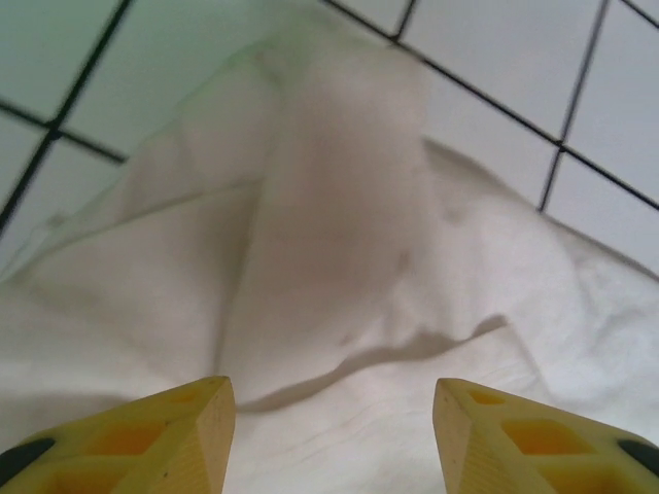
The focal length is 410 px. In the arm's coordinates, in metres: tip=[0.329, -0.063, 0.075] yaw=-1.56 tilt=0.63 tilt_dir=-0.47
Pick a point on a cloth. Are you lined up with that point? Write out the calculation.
Cloth: at (284, 244)
Going straight down, the gripper lands at: (277, 353)
Offset right in the image: about 0.002 m
Offset up in the image: about 0.042 m
Image right, in the arm's axes = (cos(yaw), sin(yaw)) = (cos(-1.56), sin(-1.56)) = (0.011, -1.000)
Image up, in the arm's axes = (-sin(yaw), cos(yaw)) = (1.000, 0.011)
Move = offset right * image right + offset up * image up = 0.002 * (0.011, -1.000) + 0.042 * (1.000, 0.011) = (0.042, -0.002) m
New position = tip + move = (0.329, -0.063) + (0.042, -0.002) = (0.371, -0.065) m
Length of the move = sqrt(0.042^2 + (-0.002)^2) = 0.042 m
Lined up (within 0.02 m)? 0.042 >= 0.02, so no
